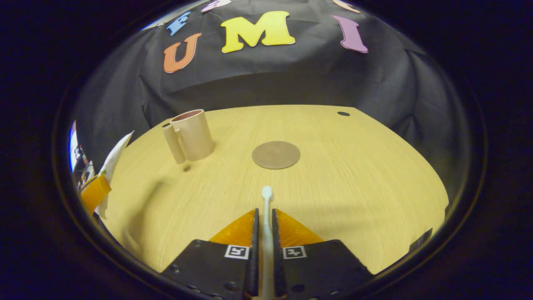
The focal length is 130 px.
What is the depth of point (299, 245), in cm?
7.3
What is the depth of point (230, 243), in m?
0.074
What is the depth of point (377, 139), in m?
0.296
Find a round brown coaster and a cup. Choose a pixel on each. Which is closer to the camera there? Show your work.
Round brown coaster: pixel (276, 154), depth ≈ 26.7 cm
Cup: pixel (188, 134), depth ≈ 22.9 cm
Depths: 22.9 < 26.7
Closer to the camera: cup
